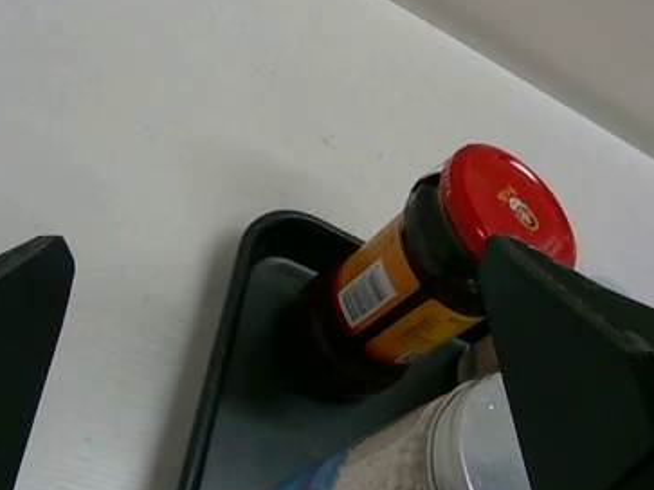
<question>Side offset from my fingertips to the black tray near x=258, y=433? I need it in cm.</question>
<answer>Should be 1.2 centimetres left.</answer>
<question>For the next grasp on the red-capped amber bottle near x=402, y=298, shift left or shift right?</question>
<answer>Right, judging by the image.</answer>
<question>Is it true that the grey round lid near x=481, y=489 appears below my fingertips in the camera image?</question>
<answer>Yes.</answer>
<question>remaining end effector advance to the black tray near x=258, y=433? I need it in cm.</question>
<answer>3.0 centimetres.</answer>
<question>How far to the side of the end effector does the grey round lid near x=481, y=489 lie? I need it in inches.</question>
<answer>It comes to 2.1 inches right.</answer>
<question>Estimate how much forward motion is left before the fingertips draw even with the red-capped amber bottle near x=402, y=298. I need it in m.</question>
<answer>Around 0.066 metres to go.</answer>
